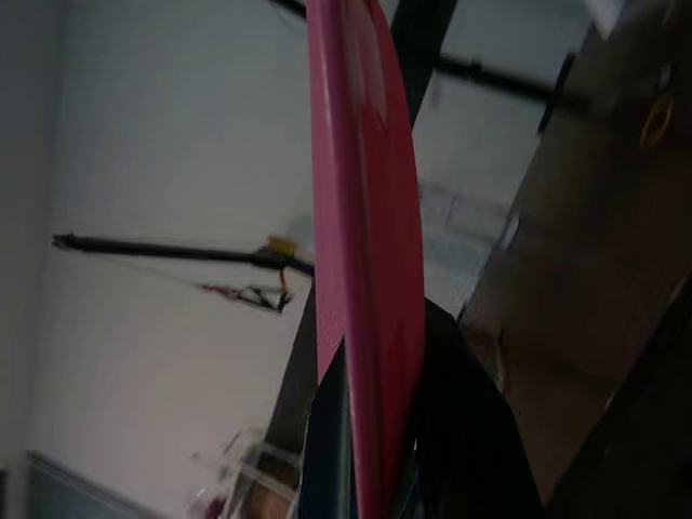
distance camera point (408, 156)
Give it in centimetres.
The depth is 9.2 cm.
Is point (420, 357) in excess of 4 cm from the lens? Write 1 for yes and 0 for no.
1
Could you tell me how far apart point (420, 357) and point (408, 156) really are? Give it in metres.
It's about 0.042 m.
